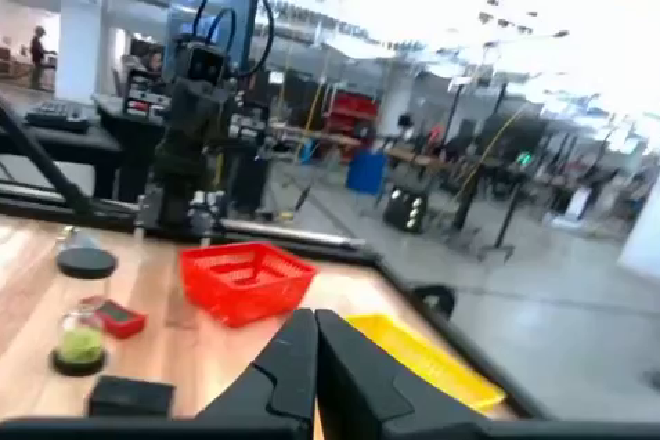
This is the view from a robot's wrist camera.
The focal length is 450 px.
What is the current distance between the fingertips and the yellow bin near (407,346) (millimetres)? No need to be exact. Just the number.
379

